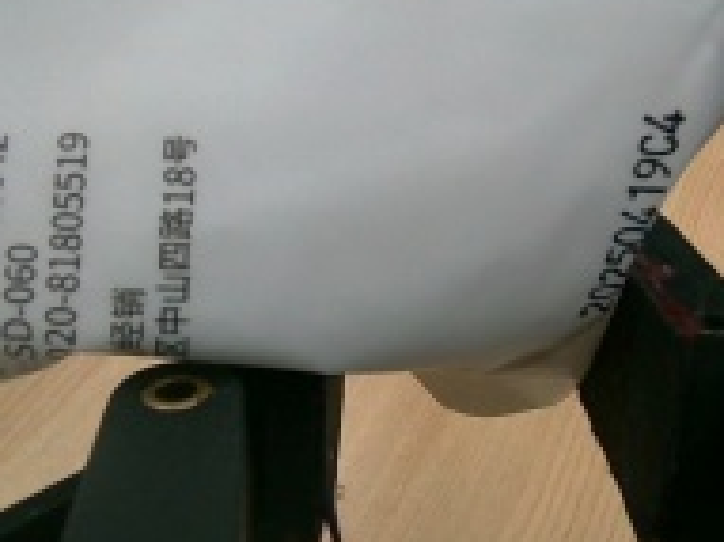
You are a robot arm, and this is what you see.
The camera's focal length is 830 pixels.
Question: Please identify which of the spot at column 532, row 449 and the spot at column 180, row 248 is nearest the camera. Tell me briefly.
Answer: The spot at column 180, row 248, it seems.

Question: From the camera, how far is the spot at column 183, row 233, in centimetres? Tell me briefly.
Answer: Roughly 5.9 cm from the viewpoint.

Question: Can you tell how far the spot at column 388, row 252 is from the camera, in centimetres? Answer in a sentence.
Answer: The spot at column 388, row 252 sits about 6.2 cm away.

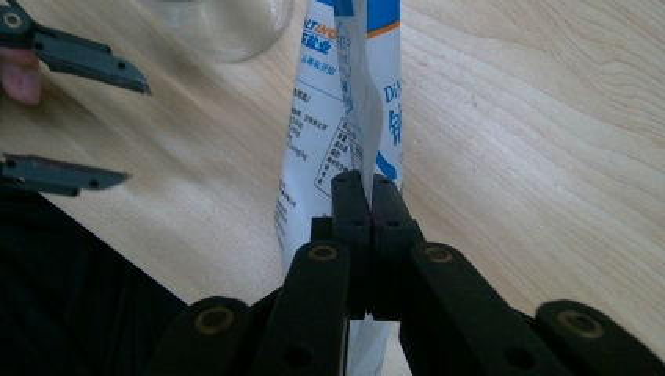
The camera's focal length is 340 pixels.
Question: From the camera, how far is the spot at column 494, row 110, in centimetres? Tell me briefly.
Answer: Roughly 21.5 cm from the viewpoint.

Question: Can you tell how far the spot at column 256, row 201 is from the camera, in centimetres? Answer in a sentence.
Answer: The spot at column 256, row 201 sits about 21.5 cm away.

